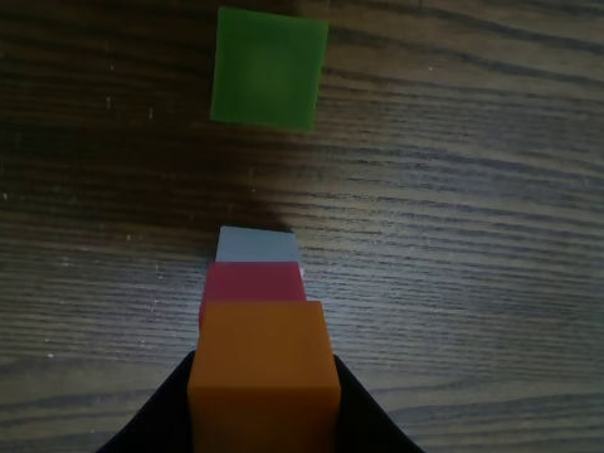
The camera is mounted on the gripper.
1. how do i move the hand so it points straight at the green cube at <269, 68>, left/right and up/down
Roughly is fine. Write numbers in words.
Zero millimetres to the right and sixty-five millimetres up
2. Next target the red cube at <252, 283>: what gripper-frame move gets the fingertips there? Roughly is fine. Write numbers in words.
Three millimetres to the left, thirteen millimetres up and twenty millimetres forward
3. How much should the claw move across and up or down to aim at the orange cube at <264, 370>? Roughly is fine. Write numbers in words.
Two millimetres to the right and seventeen millimetres up
4. what correction lines the end effector up with the pale grey cube at <256, 243>? horizontal and vertical
Roughly is fine. Write numbers in words.
Four millimetres to the left and eleven millimetres up
5. I need the approach-axis distance from the fingertips to the green cube at <269, 68>. Roughly is fine. Write numbers in words.
Thirty-five millimetres
